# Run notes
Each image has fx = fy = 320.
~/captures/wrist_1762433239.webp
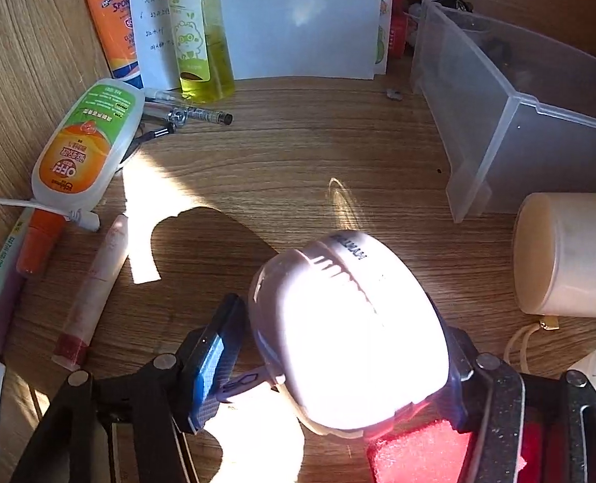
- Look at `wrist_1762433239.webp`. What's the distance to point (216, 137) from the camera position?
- 20.2 cm
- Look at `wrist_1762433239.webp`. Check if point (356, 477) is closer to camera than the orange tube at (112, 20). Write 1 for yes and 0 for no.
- 1
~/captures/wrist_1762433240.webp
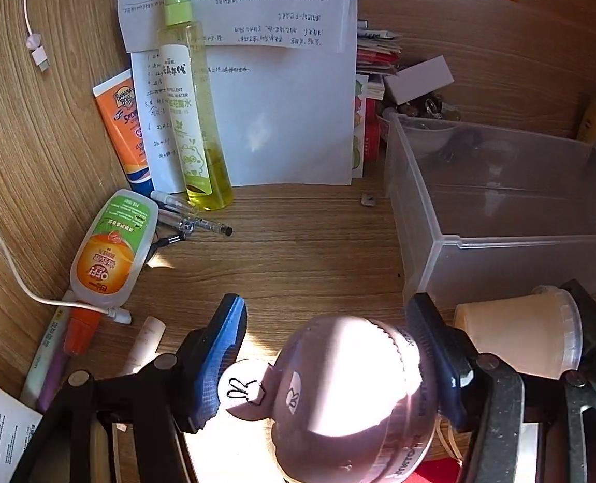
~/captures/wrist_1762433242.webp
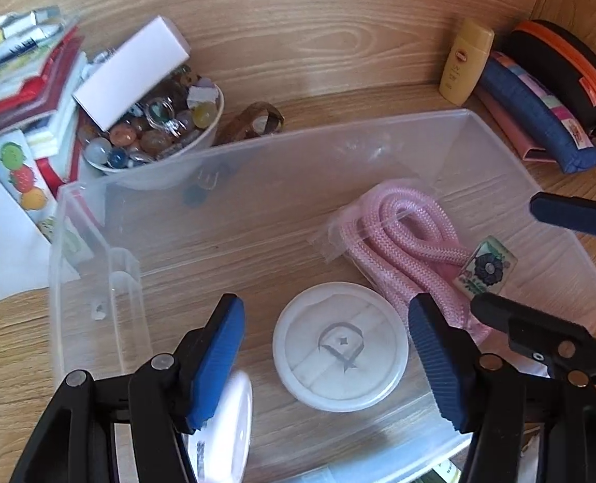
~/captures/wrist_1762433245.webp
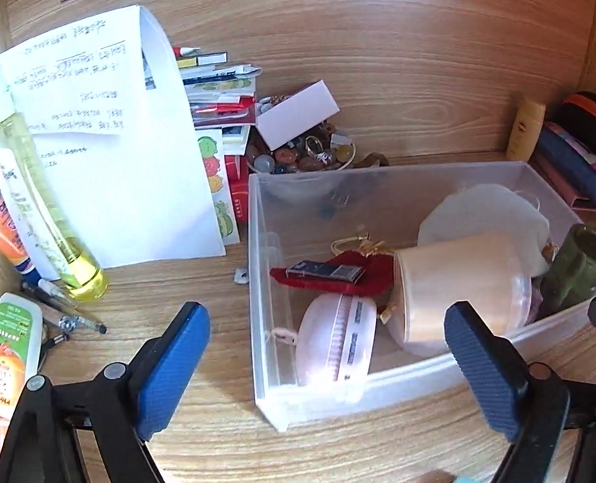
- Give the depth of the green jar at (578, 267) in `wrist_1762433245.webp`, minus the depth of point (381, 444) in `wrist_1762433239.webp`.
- 5.4 cm
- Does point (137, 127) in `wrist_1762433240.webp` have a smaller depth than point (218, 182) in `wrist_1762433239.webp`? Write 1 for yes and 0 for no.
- 0
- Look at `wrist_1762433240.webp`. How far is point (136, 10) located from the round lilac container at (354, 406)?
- 30.8 cm
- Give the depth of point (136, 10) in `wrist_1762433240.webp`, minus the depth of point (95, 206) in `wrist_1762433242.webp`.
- 5.1 cm
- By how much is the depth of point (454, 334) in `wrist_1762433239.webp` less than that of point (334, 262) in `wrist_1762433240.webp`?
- 15.9 cm
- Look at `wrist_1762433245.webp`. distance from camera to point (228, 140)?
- 23.2 cm
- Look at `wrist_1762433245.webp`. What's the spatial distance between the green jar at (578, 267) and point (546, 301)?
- 4.0 cm
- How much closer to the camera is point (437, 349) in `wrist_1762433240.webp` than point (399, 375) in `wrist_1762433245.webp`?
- 4.0 cm
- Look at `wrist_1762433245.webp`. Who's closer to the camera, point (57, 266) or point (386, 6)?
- Point (57, 266)
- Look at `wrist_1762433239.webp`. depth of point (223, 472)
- 9.3 cm
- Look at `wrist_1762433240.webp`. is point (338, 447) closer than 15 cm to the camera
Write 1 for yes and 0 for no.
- 1
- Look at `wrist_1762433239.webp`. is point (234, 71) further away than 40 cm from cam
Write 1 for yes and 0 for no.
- 0
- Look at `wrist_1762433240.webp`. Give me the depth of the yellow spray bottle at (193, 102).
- 22.2 cm
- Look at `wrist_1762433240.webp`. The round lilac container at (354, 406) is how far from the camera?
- 7.2 cm
